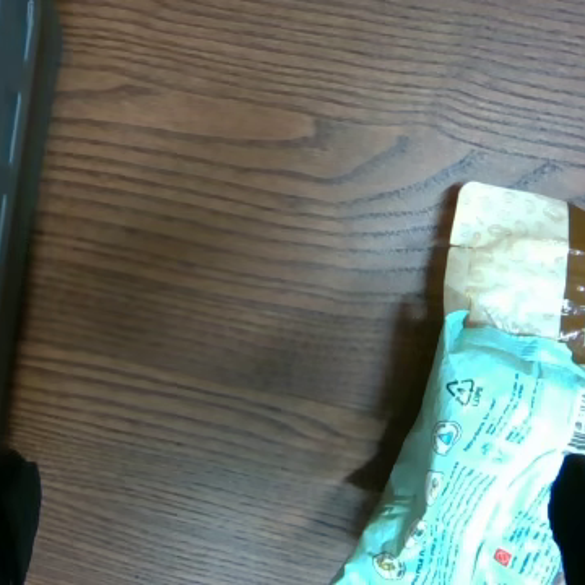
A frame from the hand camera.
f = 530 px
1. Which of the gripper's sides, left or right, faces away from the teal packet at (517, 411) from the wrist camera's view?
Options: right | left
left
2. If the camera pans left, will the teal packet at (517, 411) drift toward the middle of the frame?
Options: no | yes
no
